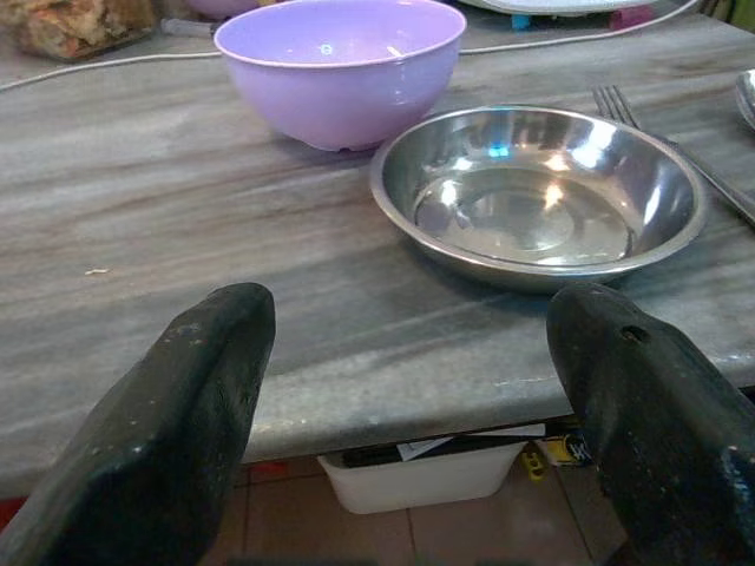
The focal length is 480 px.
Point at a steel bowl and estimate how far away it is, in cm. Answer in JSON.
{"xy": [537, 195], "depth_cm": 24.0}
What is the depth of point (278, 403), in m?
0.164
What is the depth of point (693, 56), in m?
0.391
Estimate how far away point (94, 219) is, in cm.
25.0
